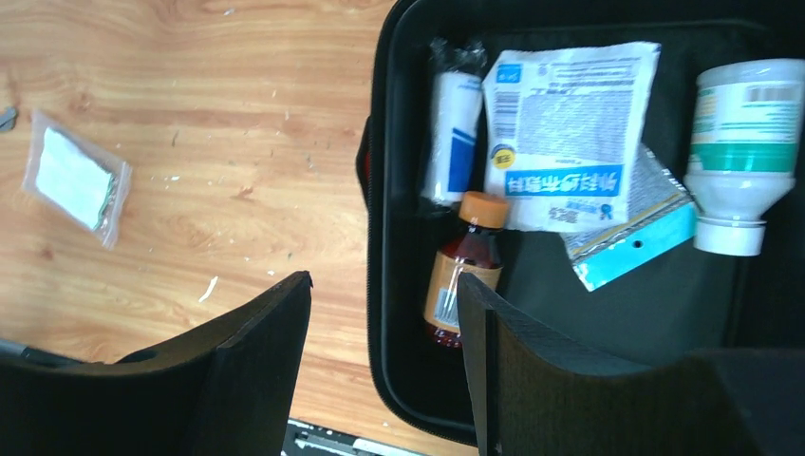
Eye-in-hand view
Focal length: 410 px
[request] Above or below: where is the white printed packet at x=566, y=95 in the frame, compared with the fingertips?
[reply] In the frame, the white printed packet at x=566, y=95 is above the fingertips.
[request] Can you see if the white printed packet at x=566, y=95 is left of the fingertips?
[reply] No.
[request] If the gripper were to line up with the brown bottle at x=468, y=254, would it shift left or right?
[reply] Hmm, right.
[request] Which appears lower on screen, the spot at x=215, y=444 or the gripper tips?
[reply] The spot at x=215, y=444 is lower in the image.
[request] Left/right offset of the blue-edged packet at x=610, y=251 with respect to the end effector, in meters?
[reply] That's 0.141 meters to the right.
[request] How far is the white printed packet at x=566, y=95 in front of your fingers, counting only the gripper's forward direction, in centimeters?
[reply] That'd be 12.3 centimeters.
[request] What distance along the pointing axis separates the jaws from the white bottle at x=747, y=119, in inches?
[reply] 3.6 inches from the fingertips.
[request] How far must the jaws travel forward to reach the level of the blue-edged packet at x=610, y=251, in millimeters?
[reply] I'd say 74 millimeters.
